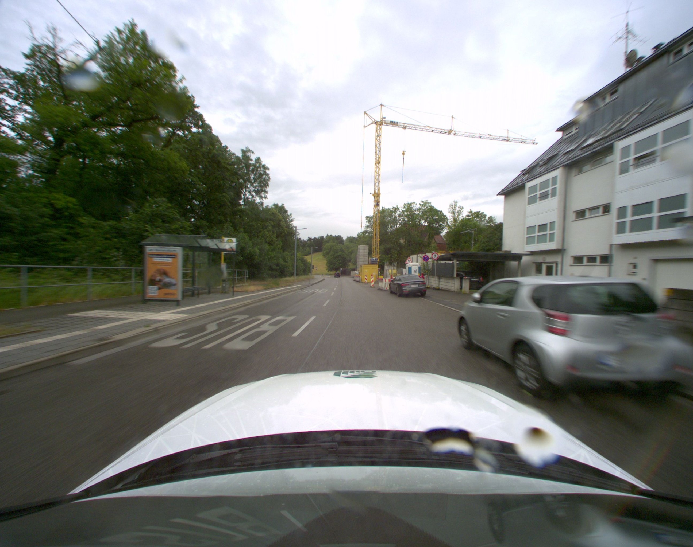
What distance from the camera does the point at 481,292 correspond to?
15.7 ft

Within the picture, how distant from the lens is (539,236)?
1794cm

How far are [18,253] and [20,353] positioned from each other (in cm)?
1181

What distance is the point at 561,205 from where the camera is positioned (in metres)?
16.3

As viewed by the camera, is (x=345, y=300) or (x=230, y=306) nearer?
(x=230, y=306)

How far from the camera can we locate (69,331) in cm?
569

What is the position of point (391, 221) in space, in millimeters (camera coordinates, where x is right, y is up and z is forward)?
(8451, 10470, 54909)

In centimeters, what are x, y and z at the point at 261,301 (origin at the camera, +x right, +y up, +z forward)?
(-466, -152, 1345)

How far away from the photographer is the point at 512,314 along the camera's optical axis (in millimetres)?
3617

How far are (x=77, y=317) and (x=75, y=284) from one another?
12.6ft

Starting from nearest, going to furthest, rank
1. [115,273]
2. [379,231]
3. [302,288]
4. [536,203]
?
1. [115,273]
2. [536,203]
3. [302,288]
4. [379,231]

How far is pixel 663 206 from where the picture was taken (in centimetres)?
1107

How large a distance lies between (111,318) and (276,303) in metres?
6.45

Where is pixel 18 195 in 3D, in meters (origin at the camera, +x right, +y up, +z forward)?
(-14.52, 3.29, 11.32)

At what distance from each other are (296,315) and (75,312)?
20.8 feet

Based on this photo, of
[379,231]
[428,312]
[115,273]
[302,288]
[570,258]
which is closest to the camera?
[428,312]

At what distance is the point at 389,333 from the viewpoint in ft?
21.7

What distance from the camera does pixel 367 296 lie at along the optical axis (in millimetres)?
17132

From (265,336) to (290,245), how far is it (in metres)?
49.8

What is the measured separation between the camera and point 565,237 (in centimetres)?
1618

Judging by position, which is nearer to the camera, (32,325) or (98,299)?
(32,325)

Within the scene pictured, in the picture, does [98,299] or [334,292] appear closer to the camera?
[98,299]

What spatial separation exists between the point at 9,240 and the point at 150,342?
1094 centimetres
